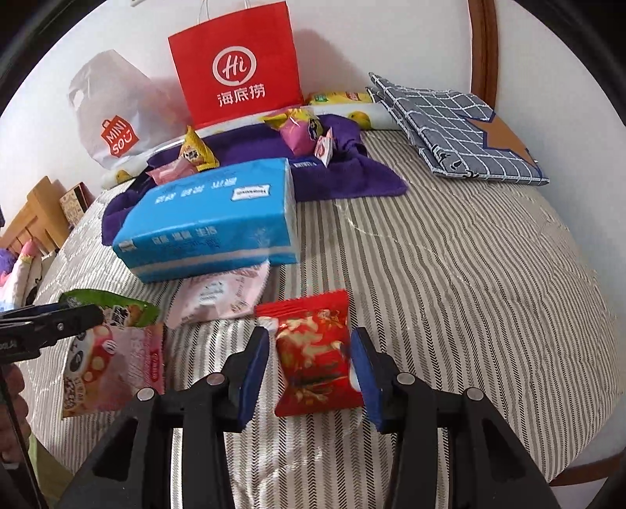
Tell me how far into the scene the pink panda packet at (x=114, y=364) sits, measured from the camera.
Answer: Roughly 10.7 centimeters.
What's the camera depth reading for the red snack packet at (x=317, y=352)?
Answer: The camera is 10.7 centimeters from the red snack packet at (x=317, y=352).
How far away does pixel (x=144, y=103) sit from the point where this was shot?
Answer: Depth: 30.1 centimeters.
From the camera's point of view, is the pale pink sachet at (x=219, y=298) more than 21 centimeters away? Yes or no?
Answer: No
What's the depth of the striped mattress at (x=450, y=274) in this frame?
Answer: 16.6 centimeters, roughly.
